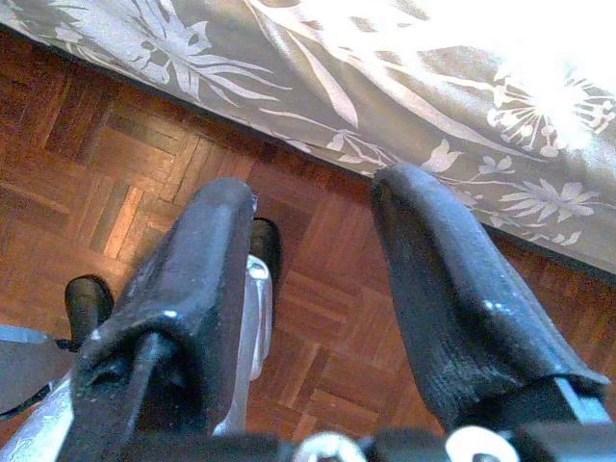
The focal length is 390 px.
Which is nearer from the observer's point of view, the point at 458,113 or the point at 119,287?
the point at 458,113

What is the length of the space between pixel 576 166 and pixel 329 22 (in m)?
0.236

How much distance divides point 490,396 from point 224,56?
0.344 meters

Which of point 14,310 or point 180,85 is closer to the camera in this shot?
point 180,85

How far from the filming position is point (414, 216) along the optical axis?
7.5 centimetres

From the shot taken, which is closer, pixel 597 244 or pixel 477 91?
pixel 477 91

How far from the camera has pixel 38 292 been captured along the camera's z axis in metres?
0.690

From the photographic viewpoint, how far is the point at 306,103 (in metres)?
0.359

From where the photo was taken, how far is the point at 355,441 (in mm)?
56

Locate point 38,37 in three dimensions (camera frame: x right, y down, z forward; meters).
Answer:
(-0.303, -0.220, 0.446)

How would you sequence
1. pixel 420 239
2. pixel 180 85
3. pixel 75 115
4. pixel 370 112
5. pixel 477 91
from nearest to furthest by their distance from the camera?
pixel 420 239, pixel 477 91, pixel 370 112, pixel 180 85, pixel 75 115

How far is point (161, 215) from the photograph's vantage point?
68.5cm

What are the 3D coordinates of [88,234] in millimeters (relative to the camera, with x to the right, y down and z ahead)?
(-380, 13, 686)

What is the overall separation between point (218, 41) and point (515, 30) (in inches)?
9.05

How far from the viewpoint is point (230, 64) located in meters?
0.350

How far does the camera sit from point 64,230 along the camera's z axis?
68.5 centimetres

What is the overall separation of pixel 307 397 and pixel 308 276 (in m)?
0.230

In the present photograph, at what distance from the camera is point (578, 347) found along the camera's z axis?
711 millimetres

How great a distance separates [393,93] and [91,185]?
581 mm

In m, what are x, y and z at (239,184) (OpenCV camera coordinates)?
(-0.014, -0.010, 0.089)

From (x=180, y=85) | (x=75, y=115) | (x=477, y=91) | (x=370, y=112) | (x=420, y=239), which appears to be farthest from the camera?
(x=75, y=115)

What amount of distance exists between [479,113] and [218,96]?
0.864 ft

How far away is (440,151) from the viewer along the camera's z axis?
355 mm
